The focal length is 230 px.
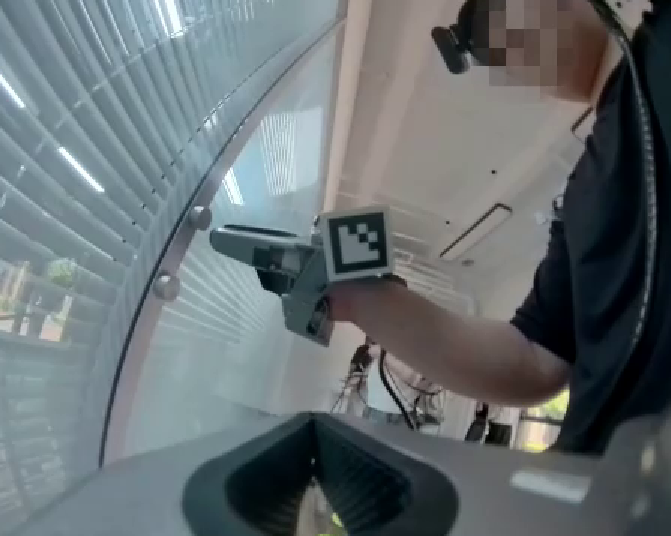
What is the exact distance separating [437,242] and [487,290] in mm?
1425

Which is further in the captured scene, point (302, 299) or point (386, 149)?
point (386, 149)

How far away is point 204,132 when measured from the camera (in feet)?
0.90

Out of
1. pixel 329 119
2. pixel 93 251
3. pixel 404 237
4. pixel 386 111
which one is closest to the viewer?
pixel 93 251

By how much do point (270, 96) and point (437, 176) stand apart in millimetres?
3446

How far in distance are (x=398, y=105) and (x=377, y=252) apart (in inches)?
126.09

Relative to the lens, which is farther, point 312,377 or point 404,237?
point 404,237

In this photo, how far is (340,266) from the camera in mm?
217

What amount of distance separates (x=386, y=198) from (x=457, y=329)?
12.804 ft

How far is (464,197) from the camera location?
3.42m

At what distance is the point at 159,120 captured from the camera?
191mm

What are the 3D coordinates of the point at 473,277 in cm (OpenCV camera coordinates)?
(289.3, 12.2, 451.5)

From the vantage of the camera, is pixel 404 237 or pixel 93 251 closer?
pixel 93 251

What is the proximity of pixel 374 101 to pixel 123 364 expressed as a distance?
336.7 centimetres

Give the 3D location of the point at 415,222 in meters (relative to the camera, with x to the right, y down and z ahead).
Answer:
(1.450, -0.834, 4.145)

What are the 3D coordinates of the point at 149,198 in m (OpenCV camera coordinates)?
(-0.206, -0.087, 0.205)

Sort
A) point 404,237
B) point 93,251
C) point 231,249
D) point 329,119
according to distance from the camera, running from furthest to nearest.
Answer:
point 404,237 → point 329,119 → point 231,249 → point 93,251

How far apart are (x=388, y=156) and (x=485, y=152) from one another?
1.34 meters

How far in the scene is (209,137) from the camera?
0.940 ft

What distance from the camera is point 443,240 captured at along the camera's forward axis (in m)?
4.33

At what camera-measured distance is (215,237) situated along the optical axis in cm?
23.8

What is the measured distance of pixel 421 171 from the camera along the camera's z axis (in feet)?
10.82

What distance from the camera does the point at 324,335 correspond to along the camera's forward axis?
10.27 inches
